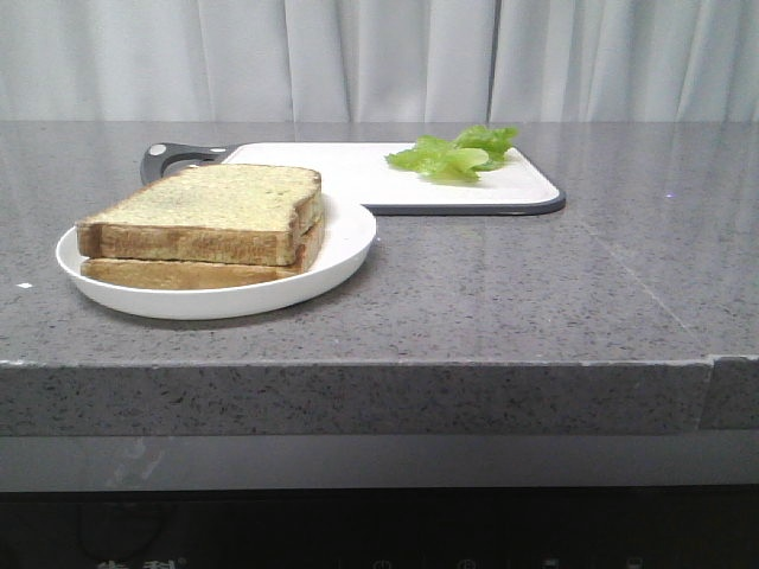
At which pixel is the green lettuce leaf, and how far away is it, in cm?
(478, 148), 55.1 cm
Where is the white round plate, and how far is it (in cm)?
(349, 232), 39.8 cm
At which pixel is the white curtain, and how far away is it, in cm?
(63, 62), 81.8 cm
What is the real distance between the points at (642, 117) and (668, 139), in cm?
4.9
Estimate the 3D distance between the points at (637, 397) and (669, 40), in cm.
76.8
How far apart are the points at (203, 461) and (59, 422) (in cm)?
7.1
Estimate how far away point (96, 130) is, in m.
0.855
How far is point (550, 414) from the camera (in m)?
0.269
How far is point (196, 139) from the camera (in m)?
0.856
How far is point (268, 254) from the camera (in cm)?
29.7
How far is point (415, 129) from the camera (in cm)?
85.8
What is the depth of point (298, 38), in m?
0.789
